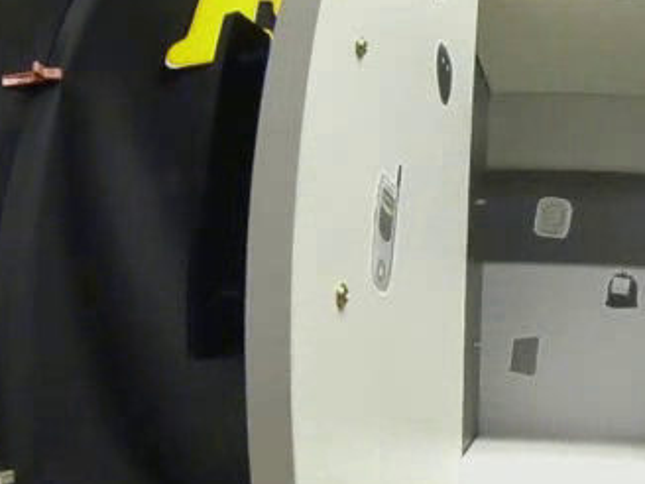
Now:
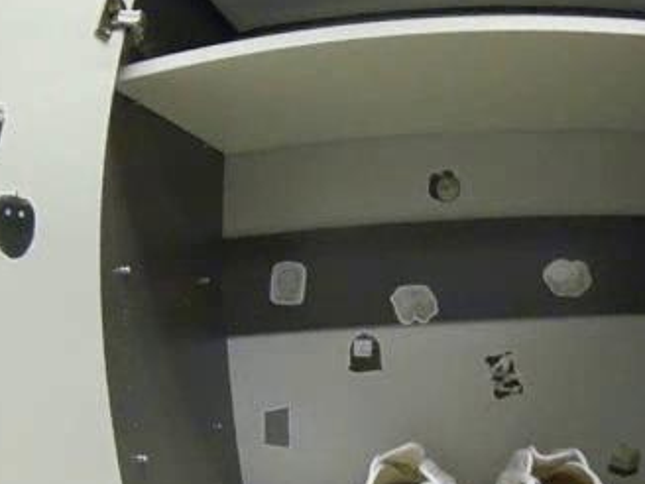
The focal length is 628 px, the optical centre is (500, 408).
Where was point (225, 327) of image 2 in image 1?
[483, 253]
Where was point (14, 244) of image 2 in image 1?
[443, 93]
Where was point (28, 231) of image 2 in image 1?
[449, 85]
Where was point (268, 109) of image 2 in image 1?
[559, 51]
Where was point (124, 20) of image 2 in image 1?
out of view
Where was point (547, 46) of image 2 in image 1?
out of view
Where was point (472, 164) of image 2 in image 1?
out of view
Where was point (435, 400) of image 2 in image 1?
out of view
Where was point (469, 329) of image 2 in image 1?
out of view
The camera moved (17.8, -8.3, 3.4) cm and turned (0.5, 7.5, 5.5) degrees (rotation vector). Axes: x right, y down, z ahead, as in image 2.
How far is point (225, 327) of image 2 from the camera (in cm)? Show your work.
Match in image 1: (483, 253)
Lens distortion: too large to triangulate
Depth ≈ 64.2 cm
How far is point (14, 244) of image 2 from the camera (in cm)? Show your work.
Match in image 1: (443, 93)
Lens distortion: too large to triangulate
Depth ≈ 26.0 cm
